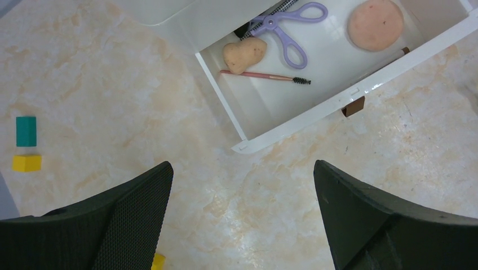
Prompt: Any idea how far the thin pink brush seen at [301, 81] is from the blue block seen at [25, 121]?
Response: 0.440 m

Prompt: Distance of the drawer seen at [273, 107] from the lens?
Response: 0.317 m

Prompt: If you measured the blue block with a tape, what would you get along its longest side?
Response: 0.049 m

